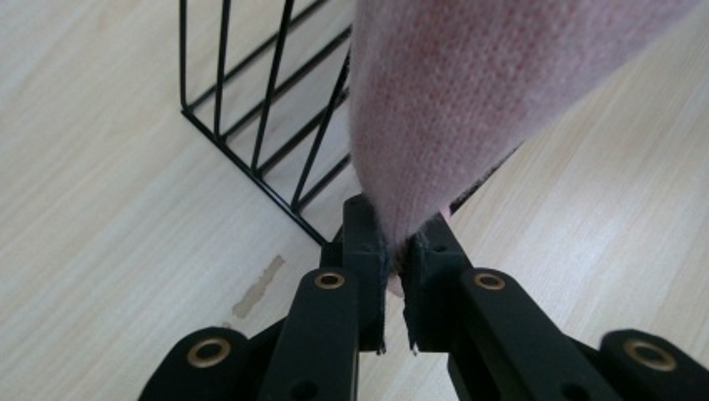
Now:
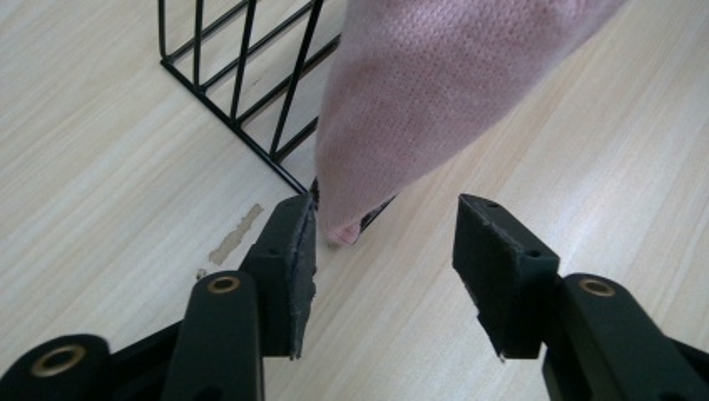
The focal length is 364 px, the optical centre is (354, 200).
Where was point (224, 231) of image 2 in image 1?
[247, 284]
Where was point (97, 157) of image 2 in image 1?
[122, 209]
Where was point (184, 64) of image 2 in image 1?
[205, 111]
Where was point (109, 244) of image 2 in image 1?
[135, 298]
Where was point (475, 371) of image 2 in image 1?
out of view
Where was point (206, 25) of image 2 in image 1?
[229, 68]
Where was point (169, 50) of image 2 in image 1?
[190, 98]
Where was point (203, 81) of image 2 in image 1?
[223, 129]
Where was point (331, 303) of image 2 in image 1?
hidden
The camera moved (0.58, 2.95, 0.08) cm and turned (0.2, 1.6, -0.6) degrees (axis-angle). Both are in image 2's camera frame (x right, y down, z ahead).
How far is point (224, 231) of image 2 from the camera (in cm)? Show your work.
Match in image 1: (247, 284)
Lens distortion: small
With the camera's turn undone = (247, 284) rotated by (-0.2, -1.6, 0.6) degrees = (235, 285)
Shift in y = 285 - 231 = 54 px
Pixels from centre = 285 - 200 = 85 px
Depth = (focal length * move down - pixels from centre * move ahead) / shift = (364 * 2.95 - 85 * 0.08) / 54 = (1073.8 - 6.8) / 54 = 1067 / 54 = 19.8 cm
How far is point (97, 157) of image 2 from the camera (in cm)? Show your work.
Match in image 1: (122, 209)
Lens distortion: small
With the camera's turn undone = (122, 209) rotated by (-0.2, -1.6, 0.6) degrees = (107, 208)
Shift in y = 208 - 157 = 51 px
Pixels from centre = 208 - 200 = 8 px
Depth = (focal length * move down - pixels from centre * move ahead) / shift = (364 * 2.95 - 8 * 0.08) / 51 = (1073.8 - 0.64) / 51 = 1073.16 / 51 = 21.0 cm
